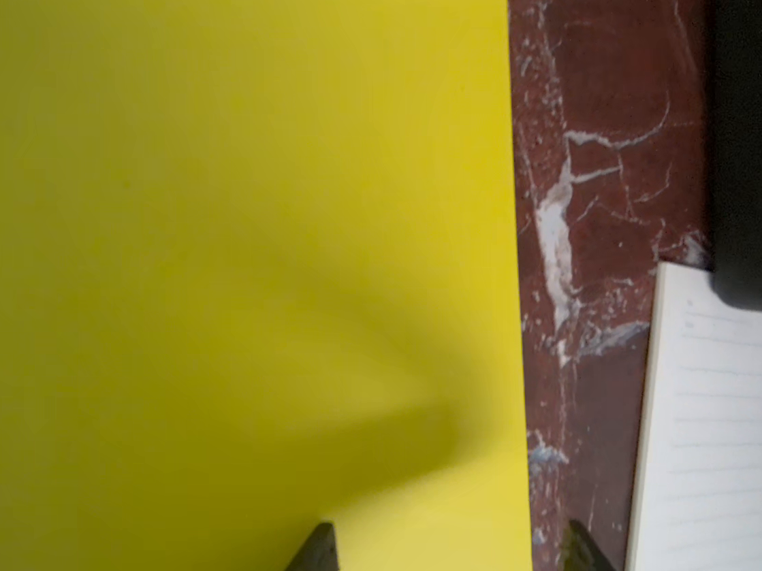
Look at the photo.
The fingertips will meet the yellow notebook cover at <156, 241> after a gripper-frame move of 6cm to the left, 6cm up and 2cm forward.
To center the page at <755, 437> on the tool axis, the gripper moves 11cm to the right and 4cm down.
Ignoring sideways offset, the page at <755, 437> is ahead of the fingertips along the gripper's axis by 6cm.
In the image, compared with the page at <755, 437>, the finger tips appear lower.
